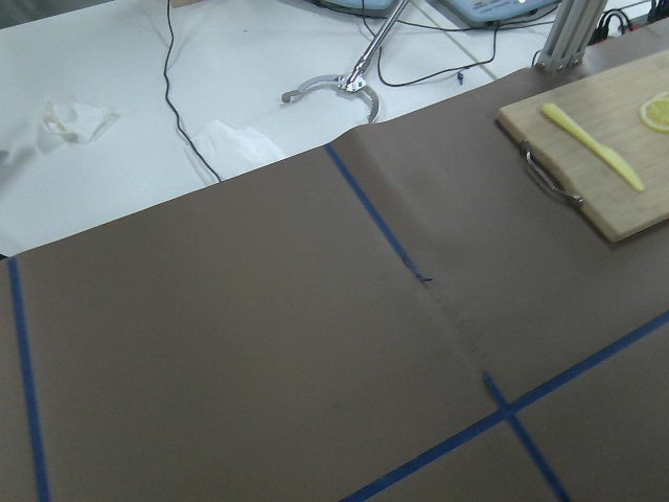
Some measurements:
Between the point at x=525, y=195 and the point at x=328, y=17, which is nearer the lens? Tell me briefly.

I'd say the point at x=525, y=195.

Depth reading at the point at x=179, y=476? (Unit: millimetres) Tell me briefly.

Approximately 430 mm.

Measure the point at x=370, y=365 to the point at x=525, y=195, straight line. (Unit: millimetres) Tell me briefly.

Around 303 mm.

Camera-to-point at x=83, y=22 range? (Unit: millimetres) Tell me briefly.

Roughly 994 mm.

Calculate the distance from the point at x=83, y=22 to the point at x=628, y=89. (Unit: millimetres) Tell me briefly.

That's roughly 1015 mm.

how far apart the point at x=95, y=316 and the point at x=179, y=476
(Unit: millimetres) Tell me briefly.

I get 194 mm.

Would you say the point at x=628, y=89 or the point at x=95, y=316 is farther from the camera? Tell me briefly.

I'd go with the point at x=628, y=89.

